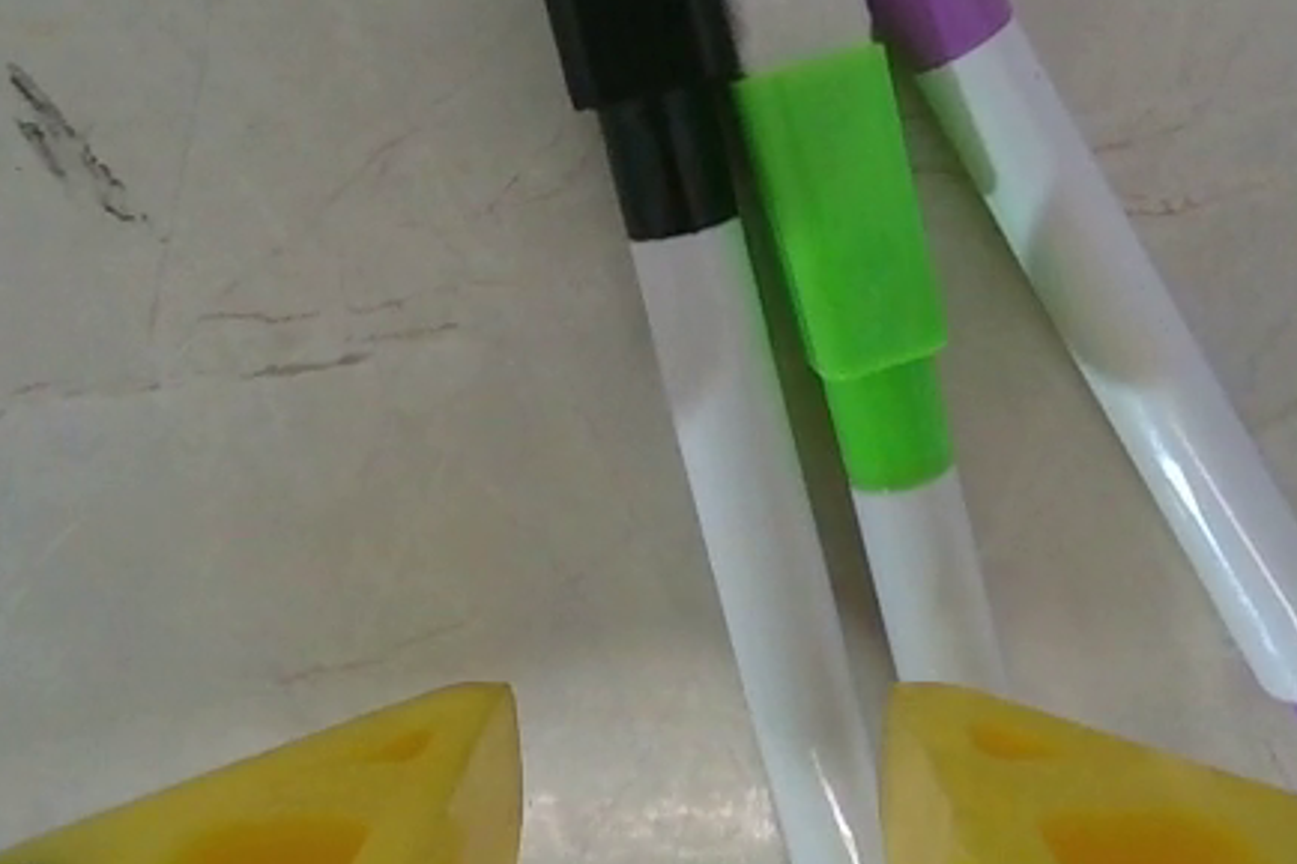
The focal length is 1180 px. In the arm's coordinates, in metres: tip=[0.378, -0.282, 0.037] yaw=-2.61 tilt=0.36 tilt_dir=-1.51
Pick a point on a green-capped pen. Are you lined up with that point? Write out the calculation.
Green-capped pen: pixel (817, 88)
Going straight down, the gripper lands at: (675, 674)
Offset right in the picture ≈ 0.008 m
Offset up in the picture ≈ 0.051 m
Picture right, in the arm's axes = (cos(yaw), sin(yaw)) = (cos(-2.61), sin(-2.61)) = (-0.862, -0.507)
Picture up, in the arm's axes = (-sin(yaw), cos(yaw)) = (0.507, -0.862)
Move = offset right · picture right + offset up · picture up = 0.008 · (-0.862, -0.507) + 0.051 · (0.507, -0.862) = (0.019, -0.048) m
Target = tip + move = (0.378, -0.282) + (0.019, -0.048) = (0.397, -0.330) m
Length of the move = √(0.019² + (-0.048)²) = 0.052 m
Lined up (within 0.02 m)? 0.052 ≥ 0.02, so no
